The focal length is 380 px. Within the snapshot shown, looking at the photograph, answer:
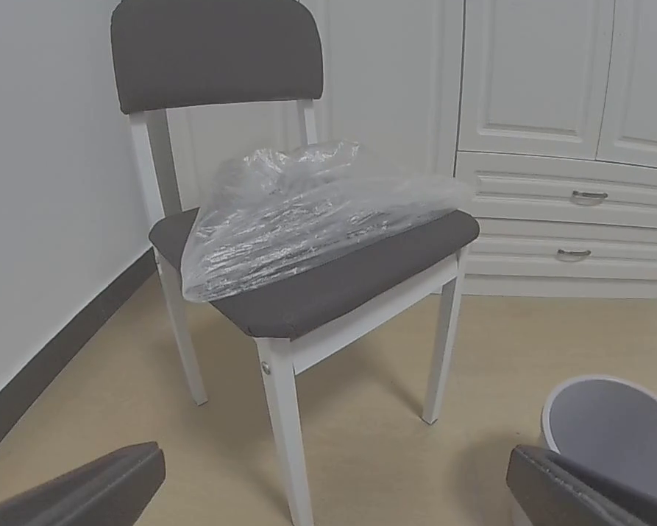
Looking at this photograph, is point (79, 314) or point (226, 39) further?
point (79, 314)

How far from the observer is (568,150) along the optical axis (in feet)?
2.930

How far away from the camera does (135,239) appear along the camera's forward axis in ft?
3.982

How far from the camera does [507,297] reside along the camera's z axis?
44.38 inches

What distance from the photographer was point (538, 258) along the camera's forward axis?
1.051 m

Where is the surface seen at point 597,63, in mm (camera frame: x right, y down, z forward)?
(685, -508, 776)

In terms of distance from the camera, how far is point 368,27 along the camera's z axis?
2.721ft

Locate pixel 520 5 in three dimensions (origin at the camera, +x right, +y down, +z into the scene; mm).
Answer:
(461, -619, 749)

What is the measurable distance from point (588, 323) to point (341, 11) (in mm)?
1085

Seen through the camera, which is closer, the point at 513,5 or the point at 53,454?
the point at 53,454

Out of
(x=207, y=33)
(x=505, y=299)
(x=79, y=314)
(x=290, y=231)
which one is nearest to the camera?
(x=290, y=231)

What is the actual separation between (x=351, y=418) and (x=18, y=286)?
81.7 centimetres

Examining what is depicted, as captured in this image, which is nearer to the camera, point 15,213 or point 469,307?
point 15,213

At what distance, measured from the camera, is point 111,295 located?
1081mm

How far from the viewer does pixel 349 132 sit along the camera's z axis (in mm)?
961

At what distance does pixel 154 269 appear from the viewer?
1.318m

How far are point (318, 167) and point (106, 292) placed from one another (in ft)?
2.772

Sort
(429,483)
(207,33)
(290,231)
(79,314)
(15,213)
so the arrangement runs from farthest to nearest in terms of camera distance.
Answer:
(79,314) → (15,213) → (429,483) → (207,33) → (290,231)

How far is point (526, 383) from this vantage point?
2.638 feet

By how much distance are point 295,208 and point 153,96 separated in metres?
0.316

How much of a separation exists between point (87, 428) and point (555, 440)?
0.912 metres

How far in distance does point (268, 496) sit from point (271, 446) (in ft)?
0.358

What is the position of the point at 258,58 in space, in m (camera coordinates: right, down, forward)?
(-0.121, -0.352, 0.605)
